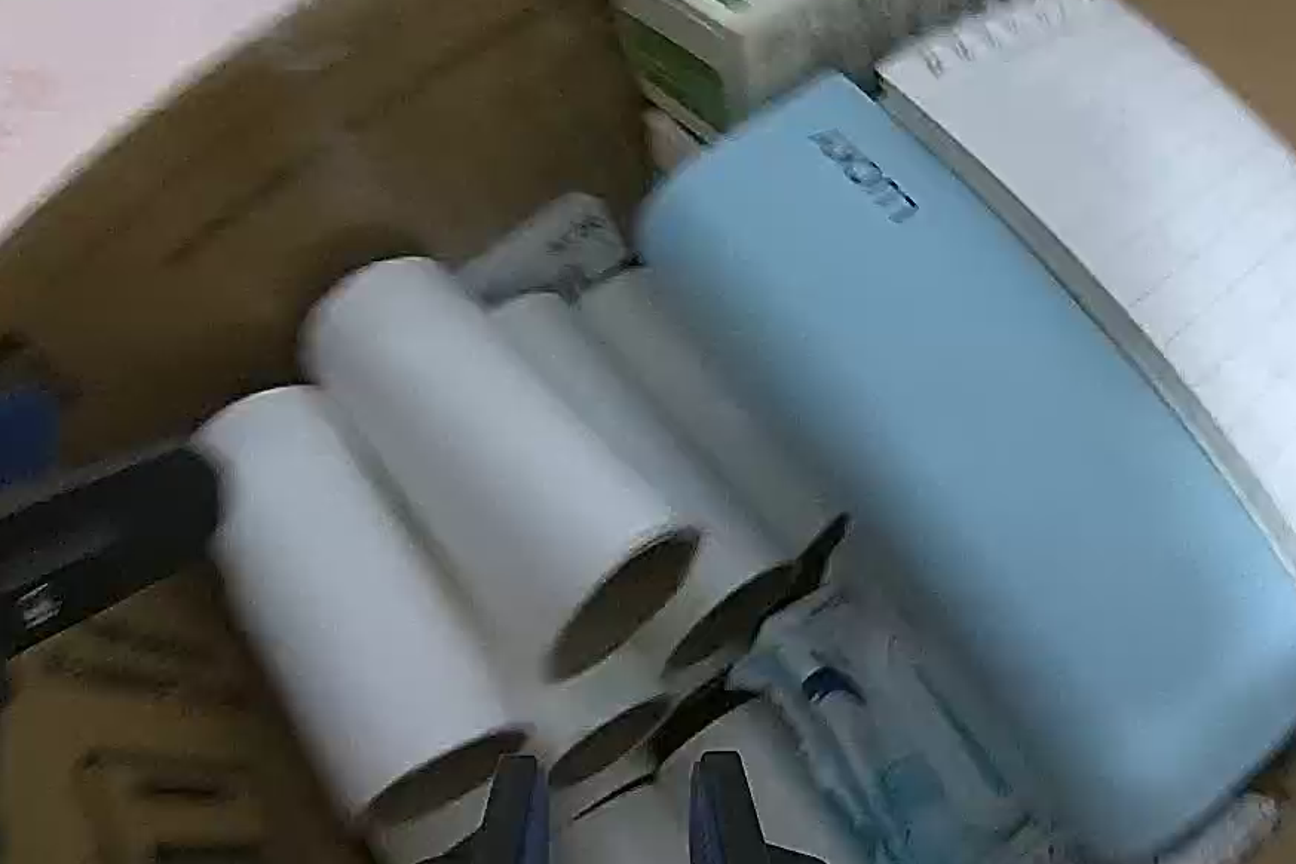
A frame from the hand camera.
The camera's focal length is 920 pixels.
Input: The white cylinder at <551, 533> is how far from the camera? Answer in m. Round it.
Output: Roughly 0.18 m from the viewpoint.
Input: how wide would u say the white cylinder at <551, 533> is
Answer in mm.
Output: Around 41 mm across.
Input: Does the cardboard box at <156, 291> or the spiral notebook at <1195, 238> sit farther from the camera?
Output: The cardboard box is further.
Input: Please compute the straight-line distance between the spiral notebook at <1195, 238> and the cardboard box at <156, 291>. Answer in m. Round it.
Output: Around 0.23 m, point to point.
